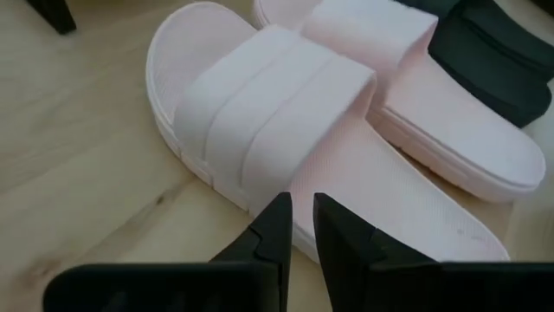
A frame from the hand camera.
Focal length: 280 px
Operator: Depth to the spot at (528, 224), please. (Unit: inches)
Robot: 8.8 inches.
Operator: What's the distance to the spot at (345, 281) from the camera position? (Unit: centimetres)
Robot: 7.2 centimetres.
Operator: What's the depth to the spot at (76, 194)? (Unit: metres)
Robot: 0.138 metres.
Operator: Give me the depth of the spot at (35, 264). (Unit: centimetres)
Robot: 12.0 centimetres.
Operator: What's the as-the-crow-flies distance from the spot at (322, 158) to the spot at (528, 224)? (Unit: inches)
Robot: 7.6 inches.
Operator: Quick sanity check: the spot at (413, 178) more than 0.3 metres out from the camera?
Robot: No.
